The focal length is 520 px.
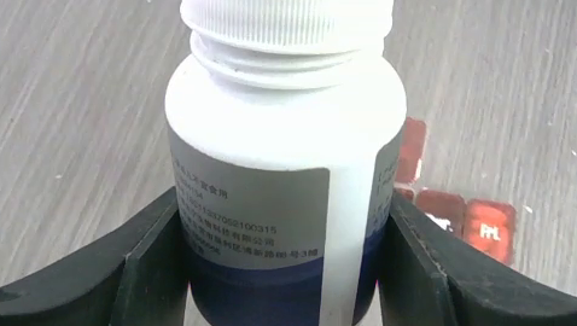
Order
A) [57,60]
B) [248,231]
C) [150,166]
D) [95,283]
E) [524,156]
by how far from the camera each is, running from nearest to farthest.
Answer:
[95,283]
[248,231]
[524,156]
[150,166]
[57,60]

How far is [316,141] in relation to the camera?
3.59 inches

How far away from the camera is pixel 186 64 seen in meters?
0.103

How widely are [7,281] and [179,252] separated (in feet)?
0.918

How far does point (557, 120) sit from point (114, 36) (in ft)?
1.079

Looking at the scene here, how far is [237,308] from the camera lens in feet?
0.384

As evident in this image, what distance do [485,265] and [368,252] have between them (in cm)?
3.0

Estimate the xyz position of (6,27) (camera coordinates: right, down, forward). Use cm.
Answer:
(-23.2, -11.2, 42.2)

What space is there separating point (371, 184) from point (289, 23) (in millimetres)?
36

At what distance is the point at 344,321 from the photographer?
0.124 metres

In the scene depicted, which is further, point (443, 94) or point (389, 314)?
point (443, 94)

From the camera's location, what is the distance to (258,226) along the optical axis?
0.101 meters

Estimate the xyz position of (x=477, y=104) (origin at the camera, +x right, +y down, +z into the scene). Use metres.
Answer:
(0.128, -0.040, 0.351)

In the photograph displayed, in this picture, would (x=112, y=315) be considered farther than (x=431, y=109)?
No

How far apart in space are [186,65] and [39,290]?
0.048 m

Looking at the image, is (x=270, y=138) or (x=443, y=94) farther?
(x=443, y=94)

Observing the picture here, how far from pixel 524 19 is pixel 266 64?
0.343 m

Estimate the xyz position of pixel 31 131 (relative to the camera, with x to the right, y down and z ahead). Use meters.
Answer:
(-0.190, -0.024, 0.385)

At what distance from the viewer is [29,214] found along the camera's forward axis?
0.363 meters

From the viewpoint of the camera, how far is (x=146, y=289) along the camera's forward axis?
9.9 cm

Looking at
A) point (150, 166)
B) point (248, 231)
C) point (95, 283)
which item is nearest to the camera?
point (95, 283)

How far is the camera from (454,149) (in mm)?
343

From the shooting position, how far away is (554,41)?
36.0cm
